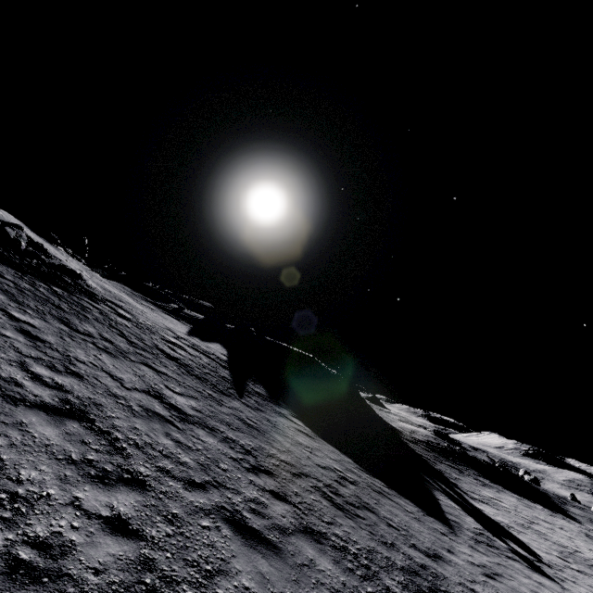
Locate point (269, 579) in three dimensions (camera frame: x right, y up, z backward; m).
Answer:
(-0.44, -4.53, -4.74)

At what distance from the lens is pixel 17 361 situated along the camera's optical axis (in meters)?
6.97

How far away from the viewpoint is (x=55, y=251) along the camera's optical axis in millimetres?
23469

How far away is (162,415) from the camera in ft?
27.2

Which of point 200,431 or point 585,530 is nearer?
point 200,431

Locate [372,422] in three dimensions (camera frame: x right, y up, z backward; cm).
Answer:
(841, -1399, -3303)

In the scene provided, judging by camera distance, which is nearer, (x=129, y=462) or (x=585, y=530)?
(x=129, y=462)

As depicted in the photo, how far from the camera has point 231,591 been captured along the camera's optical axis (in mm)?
4188

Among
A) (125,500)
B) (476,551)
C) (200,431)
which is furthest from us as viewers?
(476,551)

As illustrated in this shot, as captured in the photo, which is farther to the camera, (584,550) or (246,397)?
(584,550)

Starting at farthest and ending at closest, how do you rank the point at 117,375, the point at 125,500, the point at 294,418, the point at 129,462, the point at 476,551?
the point at 294,418
the point at 476,551
the point at 117,375
the point at 129,462
the point at 125,500

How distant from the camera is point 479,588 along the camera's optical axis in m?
8.20

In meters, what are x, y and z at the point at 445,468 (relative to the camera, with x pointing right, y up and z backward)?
(15.18, -17.54, -30.27)

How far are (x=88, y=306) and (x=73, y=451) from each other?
13.0 m

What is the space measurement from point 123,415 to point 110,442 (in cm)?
133

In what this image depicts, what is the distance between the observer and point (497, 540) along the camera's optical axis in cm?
1373

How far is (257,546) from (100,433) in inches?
149

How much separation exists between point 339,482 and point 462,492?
1728 centimetres

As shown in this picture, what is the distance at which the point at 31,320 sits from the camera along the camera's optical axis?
388 inches

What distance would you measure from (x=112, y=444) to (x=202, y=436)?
2807 millimetres

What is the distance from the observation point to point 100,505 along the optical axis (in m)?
4.41

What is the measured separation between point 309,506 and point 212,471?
2.81 metres

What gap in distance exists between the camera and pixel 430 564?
817cm
